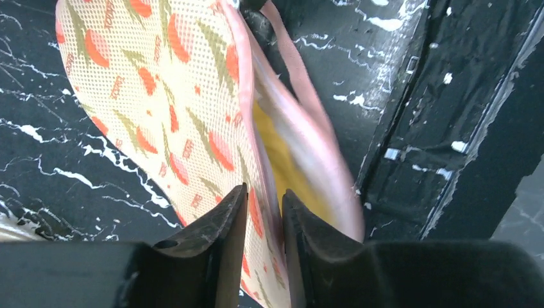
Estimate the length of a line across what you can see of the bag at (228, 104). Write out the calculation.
Physical size ≈ 17.7 cm
Edge pixels: (149, 175), (294, 47)
Size in pixels = √((294 − 149)² + (175 − 47)²) = 193 px
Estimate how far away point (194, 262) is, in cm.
5.2
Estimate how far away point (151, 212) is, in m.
0.302
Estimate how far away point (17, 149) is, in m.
0.310
